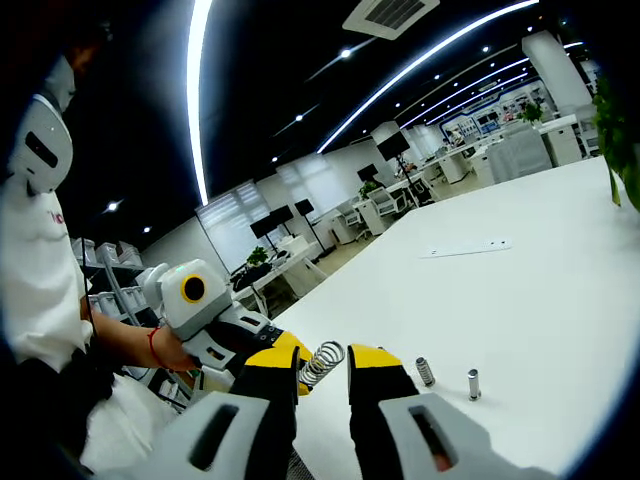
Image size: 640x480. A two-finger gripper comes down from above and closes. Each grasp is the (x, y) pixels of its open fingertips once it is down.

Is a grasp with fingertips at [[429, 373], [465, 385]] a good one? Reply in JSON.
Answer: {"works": false, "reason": "finger_hits_object"}

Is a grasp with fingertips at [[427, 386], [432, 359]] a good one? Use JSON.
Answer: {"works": true}

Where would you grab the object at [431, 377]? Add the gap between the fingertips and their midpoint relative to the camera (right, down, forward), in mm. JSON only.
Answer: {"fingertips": [[422, 387], [428, 358]], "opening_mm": 50, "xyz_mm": [136, 168, 223]}

